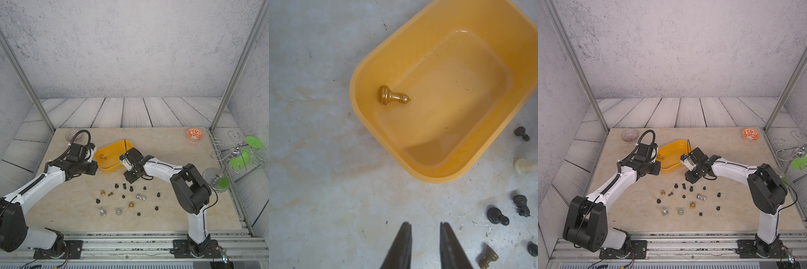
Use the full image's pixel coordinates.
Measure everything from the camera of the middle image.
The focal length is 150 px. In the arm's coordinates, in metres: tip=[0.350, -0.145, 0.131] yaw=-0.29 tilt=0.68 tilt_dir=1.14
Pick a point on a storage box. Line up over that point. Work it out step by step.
Storage box: pixel (527, 60)
Where the gripper would land: (410, 196)
Gap right in the picture ~ 0.166 m
Gap up in the picture ~ 0.180 m
Picture right, in the arm's axes = (cos(yaw), sin(yaw)) = (cos(-0.29), sin(-0.29)) = (0.958, -0.286)
Picture up, in the arm's axes = (-sin(yaw), cos(yaw)) = (0.286, 0.958)
Move = gap right * picture right + gap up * picture up = 0.166 * (0.958, -0.286) + 0.180 * (0.286, 0.958) = (0.211, 0.125) m
Goal = tip + move = (0.350, -0.145) + (0.211, 0.125) = (0.561, -0.020) m
Length of the move = sqrt(0.211**2 + 0.125**2) = 0.245 m
Lined up to begin with (within 0.02 m)? 0.245 >= 0.02, so no
